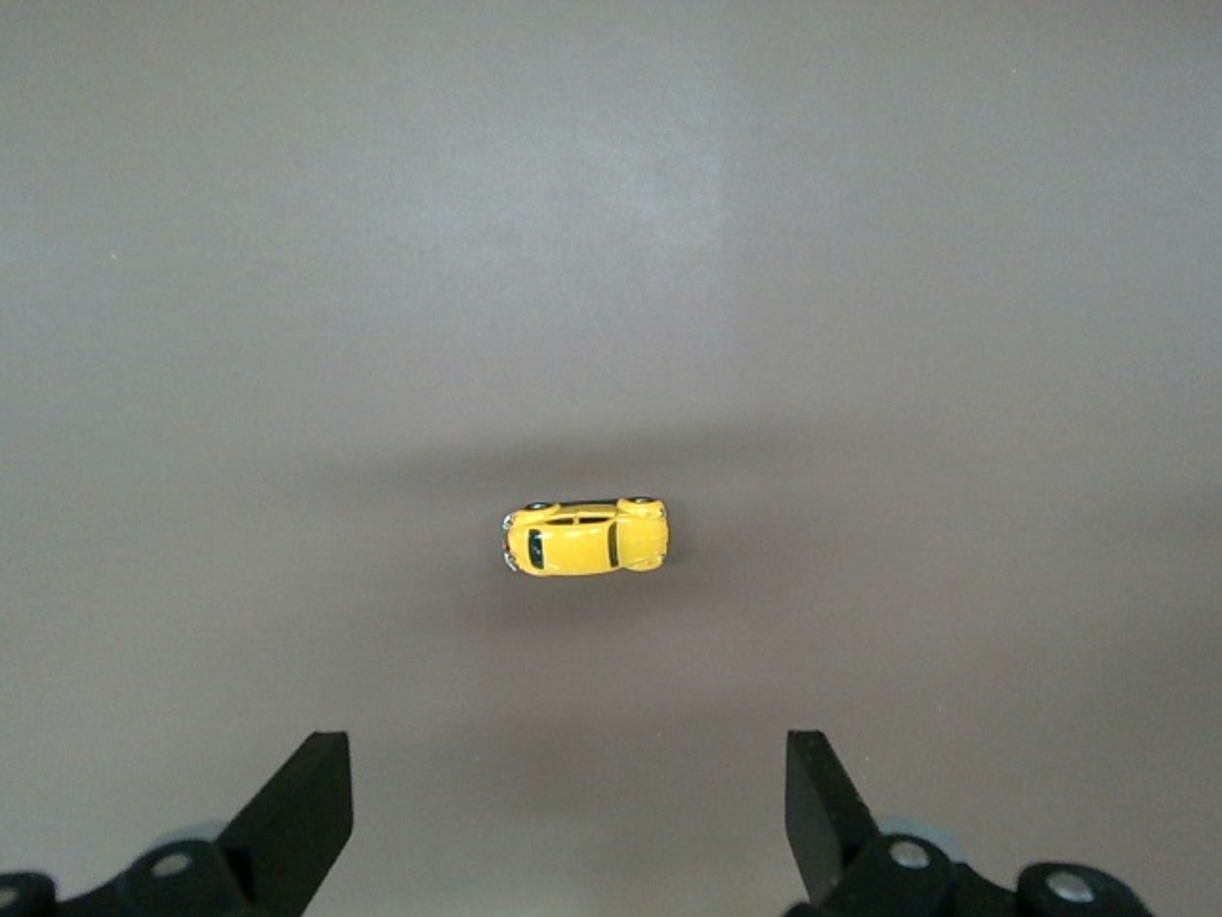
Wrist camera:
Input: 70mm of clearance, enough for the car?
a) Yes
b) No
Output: a) Yes
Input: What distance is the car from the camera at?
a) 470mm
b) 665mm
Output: a) 470mm
